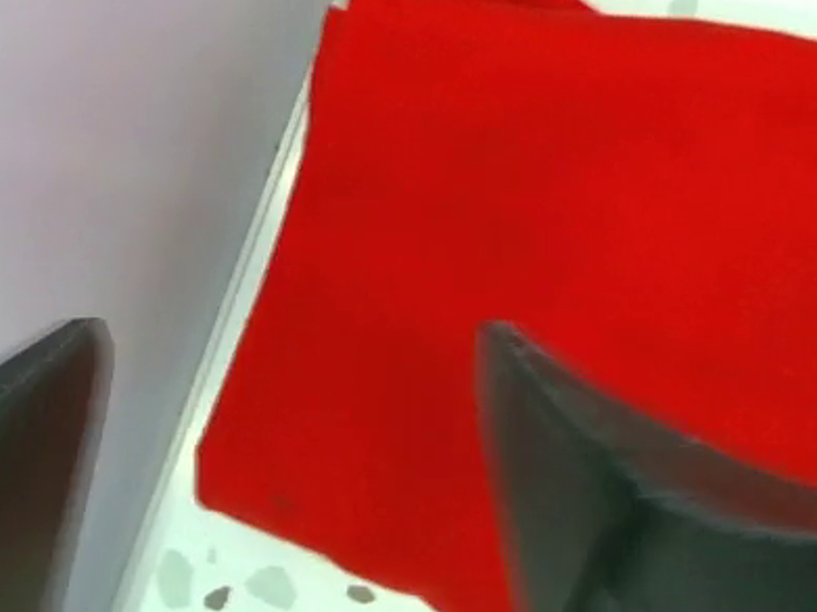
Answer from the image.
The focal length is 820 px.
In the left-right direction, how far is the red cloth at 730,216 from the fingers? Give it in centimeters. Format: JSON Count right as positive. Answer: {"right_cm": 13.9}
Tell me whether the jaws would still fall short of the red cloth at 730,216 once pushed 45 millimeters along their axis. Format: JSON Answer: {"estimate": true}
